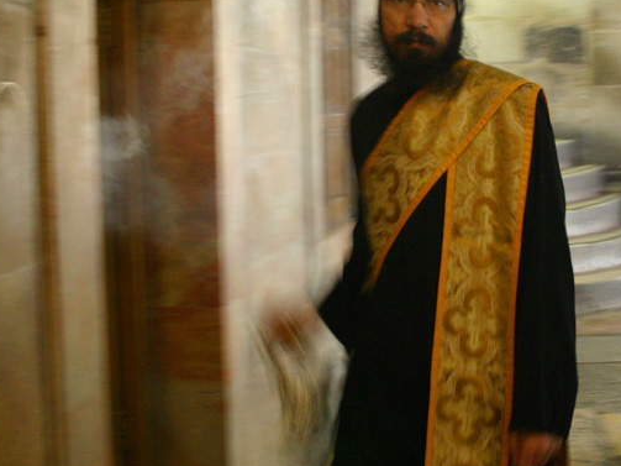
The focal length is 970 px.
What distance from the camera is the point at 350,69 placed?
588 cm

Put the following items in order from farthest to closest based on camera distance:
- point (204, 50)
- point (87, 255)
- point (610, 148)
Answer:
point (610, 148)
point (204, 50)
point (87, 255)

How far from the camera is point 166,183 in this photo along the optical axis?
3.12 meters

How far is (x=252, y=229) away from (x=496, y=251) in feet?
4.95

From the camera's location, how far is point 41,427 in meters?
1.91

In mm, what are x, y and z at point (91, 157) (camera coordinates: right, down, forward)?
(-474, -163, 2107)

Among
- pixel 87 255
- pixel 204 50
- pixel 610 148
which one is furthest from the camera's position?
pixel 610 148

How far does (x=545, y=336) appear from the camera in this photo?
2.03 m

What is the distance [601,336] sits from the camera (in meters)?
6.72

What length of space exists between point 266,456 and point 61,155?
1.99m

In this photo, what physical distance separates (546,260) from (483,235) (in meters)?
0.15

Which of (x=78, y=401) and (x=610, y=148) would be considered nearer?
(x=78, y=401)

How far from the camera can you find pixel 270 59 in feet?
12.1

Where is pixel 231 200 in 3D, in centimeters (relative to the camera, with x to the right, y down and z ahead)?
(-26, -11, 320)

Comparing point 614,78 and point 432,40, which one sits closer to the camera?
point 432,40

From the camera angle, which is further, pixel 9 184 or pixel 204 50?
pixel 204 50

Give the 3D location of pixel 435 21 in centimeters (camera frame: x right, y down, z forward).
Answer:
(29, -48, 220)

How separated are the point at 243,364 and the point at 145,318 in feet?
1.26

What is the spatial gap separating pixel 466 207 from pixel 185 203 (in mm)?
1231

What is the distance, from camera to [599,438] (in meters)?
4.70

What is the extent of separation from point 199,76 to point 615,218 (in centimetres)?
693

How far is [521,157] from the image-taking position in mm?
2080

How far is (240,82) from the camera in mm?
3309
